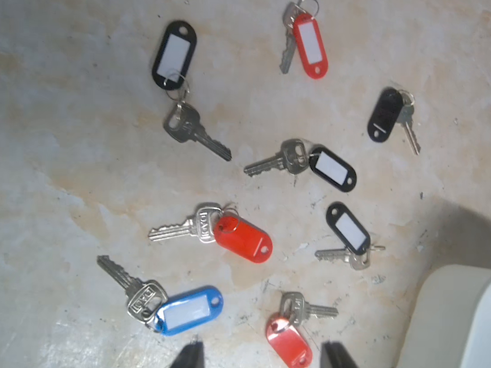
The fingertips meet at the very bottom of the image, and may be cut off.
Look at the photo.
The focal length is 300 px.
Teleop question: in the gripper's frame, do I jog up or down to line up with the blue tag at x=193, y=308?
down

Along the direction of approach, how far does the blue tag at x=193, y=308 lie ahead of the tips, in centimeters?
9.1

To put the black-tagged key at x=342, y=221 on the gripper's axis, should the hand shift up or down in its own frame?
down

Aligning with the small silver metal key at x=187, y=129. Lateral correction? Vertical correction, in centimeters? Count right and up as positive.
-6.0, +2.5

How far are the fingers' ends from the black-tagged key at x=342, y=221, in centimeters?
16.8

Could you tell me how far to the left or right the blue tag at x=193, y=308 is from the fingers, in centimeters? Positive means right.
-5.5

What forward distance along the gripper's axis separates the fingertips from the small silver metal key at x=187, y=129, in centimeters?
14.7

